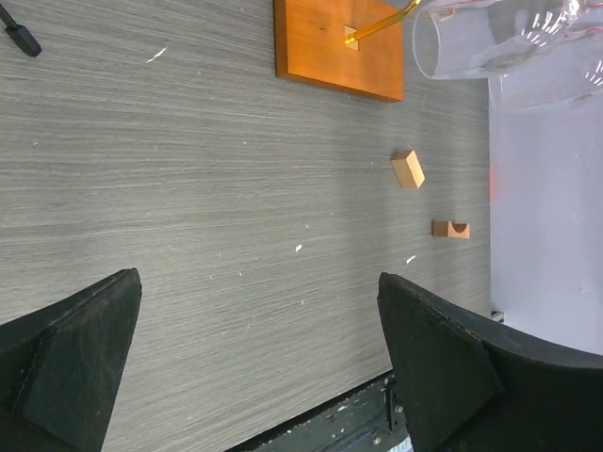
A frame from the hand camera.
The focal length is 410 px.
[INFO] range to the point at <173, 126>: 35.0 cm
[INFO] the point at <529, 26> distance from the point at <483, 272>: 59.8 cm
[INFO] Euclidean the point at <173, 126>–the point at <586, 160>: 70.8 cm
[INFO] estimated depth of the point at <529, 26>: 28.1 cm
[INFO] closer to camera (the point at <483, 272> vs the point at <182, 339>): the point at <182, 339>
[INFO] the point at <160, 421>–the point at <182, 339> distance: 7.2 cm
